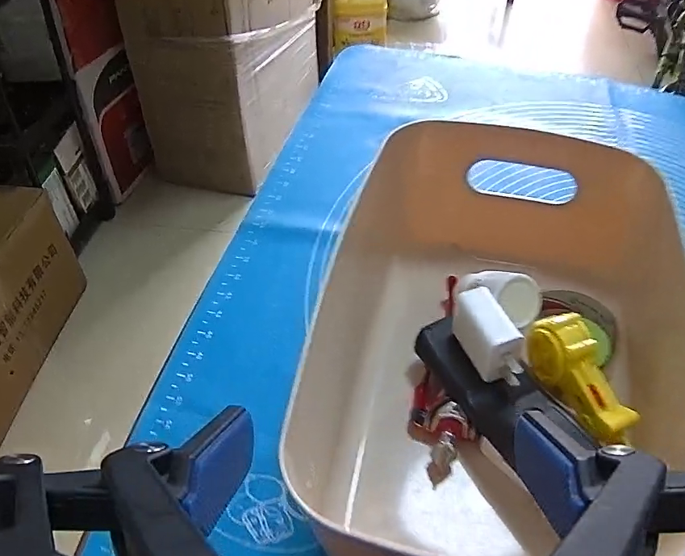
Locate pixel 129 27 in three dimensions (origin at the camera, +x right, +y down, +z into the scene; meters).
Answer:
(-0.410, -0.470, 1.026)

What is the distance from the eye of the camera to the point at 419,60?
2.346 ft

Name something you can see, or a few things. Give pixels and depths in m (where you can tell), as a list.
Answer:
- white cup (512, 294): 0.379 m
- beige plastic bin (355, 266)
- white charger (488, 335): 0.344 m

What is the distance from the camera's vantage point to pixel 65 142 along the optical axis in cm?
106.8

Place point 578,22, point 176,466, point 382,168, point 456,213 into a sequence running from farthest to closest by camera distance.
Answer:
point 578,22 > point 456,213 > point 382,168 > point 176,466

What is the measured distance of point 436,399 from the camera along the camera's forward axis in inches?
14.95

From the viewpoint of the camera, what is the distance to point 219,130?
1.162 metres

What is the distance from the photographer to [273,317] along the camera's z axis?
1.499 ft

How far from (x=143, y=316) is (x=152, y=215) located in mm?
275

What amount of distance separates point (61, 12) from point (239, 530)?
96.6 cm

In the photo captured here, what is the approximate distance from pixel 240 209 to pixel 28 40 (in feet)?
1.839

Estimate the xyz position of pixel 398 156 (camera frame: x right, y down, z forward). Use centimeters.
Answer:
(3.9, -8.6, 42.0)

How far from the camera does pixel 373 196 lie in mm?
397

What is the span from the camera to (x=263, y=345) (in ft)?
1.442

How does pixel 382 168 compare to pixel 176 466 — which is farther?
pixel 382 168

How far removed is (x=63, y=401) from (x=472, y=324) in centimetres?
82.5

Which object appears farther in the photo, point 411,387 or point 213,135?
point 213,135

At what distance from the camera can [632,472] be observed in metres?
0.085
